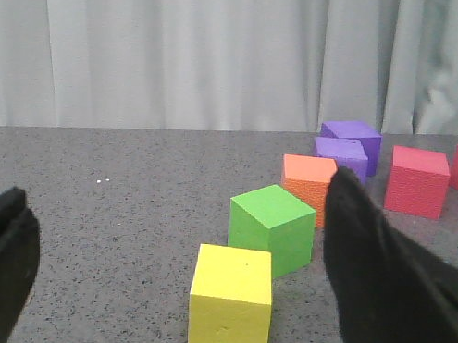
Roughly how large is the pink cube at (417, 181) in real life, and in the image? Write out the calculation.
True size ≈ 8.2 cm
Edges: (413, 213), (423, 149)
Apparent size = √((423 - 413)² + (213 - 149)²) = 65 px
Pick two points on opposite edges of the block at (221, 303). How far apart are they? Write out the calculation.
True size ≈ 5.8 cm
Edges: (190, 300), (270, 309)
Apparent size = √((270 - 190)² + (309 - 300)²) = 81 px
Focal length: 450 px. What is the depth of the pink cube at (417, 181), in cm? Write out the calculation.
Distance = focal length · true size / apparent size = 450 · 8.2 / 65 = 56.8 cm
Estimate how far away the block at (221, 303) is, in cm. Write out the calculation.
Distance = focal length · true size / apparent size = 450 · 5.8 / 81 = 32.2 cm
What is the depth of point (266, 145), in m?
0.724
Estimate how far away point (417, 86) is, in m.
0.768
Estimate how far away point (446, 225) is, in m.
0.528
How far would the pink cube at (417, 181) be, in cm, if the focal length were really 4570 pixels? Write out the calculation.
Distance = focal length · true size / apparent size = 4570 · 8.2 / 65 = 576.5 cm
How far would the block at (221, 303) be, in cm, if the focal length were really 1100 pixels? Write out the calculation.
Distance = focal length · true size / apparent size = 1100 · 5.8 / 81 = 78.8 cm
